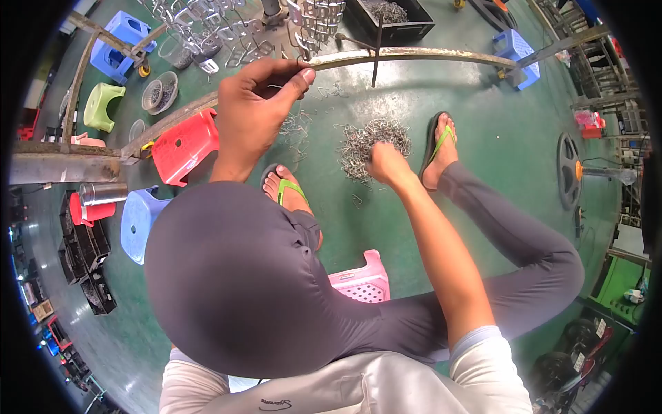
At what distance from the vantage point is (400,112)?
0.607 metres

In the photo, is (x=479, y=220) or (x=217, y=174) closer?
(x=217, y=174)

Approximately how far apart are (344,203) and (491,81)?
2.774ft

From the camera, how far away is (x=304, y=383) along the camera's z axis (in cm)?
20.7

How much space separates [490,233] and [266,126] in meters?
0.487

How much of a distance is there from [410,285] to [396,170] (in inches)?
19.60

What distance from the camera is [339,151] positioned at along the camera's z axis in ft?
1.988

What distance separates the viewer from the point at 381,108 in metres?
0.599

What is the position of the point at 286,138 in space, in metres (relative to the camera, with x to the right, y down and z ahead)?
(-0.138, -0.192, 0.587)

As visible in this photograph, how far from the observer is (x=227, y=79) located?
0.157 metres

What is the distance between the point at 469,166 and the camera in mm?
639

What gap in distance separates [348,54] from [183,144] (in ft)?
1.676

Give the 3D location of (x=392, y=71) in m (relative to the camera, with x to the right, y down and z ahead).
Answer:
(0.191, -0.442, 0.583)

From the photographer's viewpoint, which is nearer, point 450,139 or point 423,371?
point 423,371

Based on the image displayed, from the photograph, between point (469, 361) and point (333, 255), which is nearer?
point (469, 361)

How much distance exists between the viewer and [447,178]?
52.5cm

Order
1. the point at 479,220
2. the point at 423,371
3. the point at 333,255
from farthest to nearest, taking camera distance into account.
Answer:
1. the point at 333,255
2. the point at 479,220
3. the point at 423,371

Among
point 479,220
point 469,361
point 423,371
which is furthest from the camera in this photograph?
point 479,220

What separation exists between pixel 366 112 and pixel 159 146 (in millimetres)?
652

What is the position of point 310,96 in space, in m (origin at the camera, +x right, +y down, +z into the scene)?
(-0.072, -0.327, 0.576)

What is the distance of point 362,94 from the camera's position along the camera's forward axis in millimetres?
591

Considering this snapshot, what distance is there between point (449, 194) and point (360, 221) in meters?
0.275

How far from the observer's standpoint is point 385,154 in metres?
0.412
